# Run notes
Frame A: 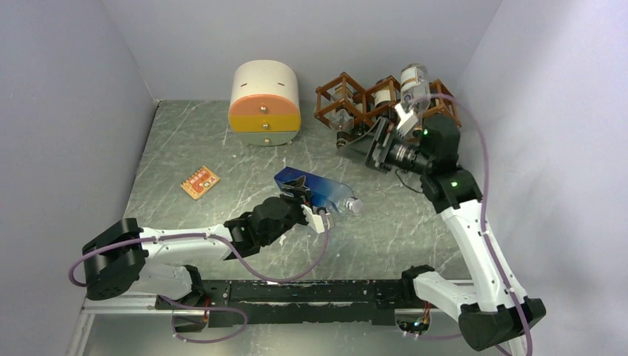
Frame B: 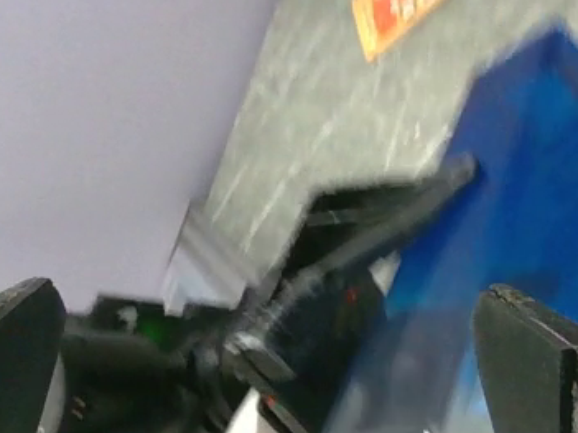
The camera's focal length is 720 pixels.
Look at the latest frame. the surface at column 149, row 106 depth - 0.84 m
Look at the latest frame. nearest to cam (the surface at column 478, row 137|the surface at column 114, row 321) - The surface at column 478, row 137
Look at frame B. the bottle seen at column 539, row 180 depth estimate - 0.29 m
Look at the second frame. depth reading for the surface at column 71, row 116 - 0.80 m
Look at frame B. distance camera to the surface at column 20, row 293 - 0.13 m
